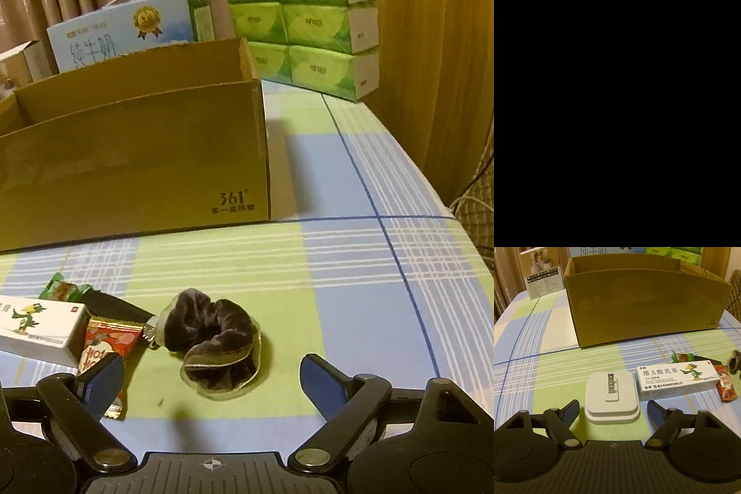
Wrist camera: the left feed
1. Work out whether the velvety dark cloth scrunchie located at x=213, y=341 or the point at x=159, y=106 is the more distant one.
The point at x=159, y=106.
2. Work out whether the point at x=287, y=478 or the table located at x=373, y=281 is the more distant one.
The table located at x=373, y=281.
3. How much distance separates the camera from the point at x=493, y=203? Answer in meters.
0.635 m.
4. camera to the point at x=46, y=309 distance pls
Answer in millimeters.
216 mm.
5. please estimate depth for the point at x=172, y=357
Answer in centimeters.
21.3 cm.
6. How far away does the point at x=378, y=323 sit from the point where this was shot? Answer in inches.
8.7 in.
